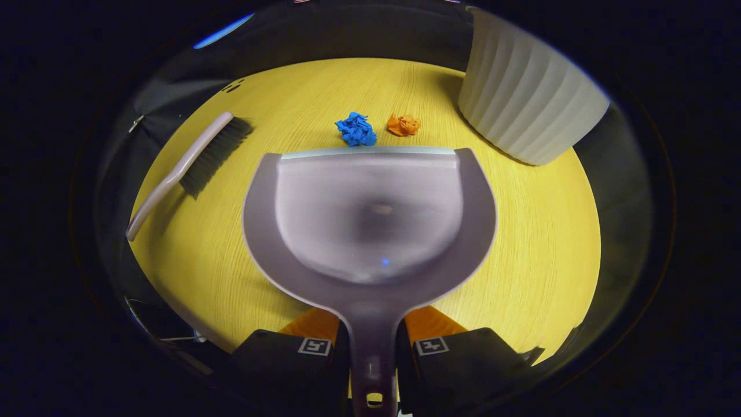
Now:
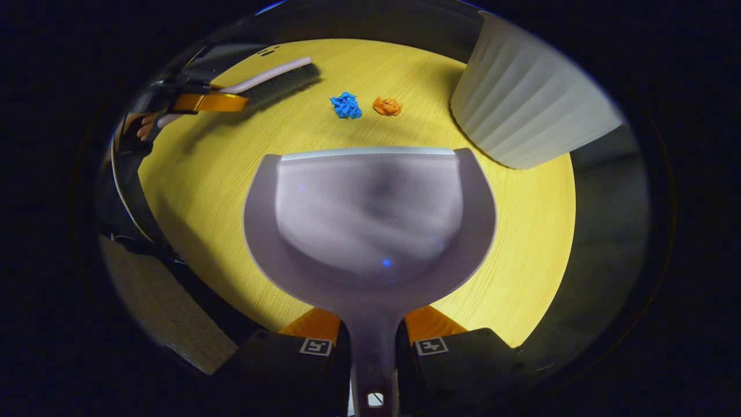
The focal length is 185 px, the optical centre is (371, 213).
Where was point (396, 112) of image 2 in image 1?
[415, 131]
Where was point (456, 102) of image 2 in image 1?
[465, 108]
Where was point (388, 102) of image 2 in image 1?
[405, 119]
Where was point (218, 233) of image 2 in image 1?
[240, 317]
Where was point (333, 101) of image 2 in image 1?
[340, 125]
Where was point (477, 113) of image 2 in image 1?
[500, 118]
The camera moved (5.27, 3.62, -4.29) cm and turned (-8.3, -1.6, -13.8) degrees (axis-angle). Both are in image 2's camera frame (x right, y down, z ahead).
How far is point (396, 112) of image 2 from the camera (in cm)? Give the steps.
Match in image 1: (415, 131)
Lens distortion: too large to triangulate
Depth ~ 22.1 cm
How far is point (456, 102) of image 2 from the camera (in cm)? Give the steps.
Match in image 1: (465, 108)
Lens distortion: too large to triangulate
Depth ~ 20.5 cm
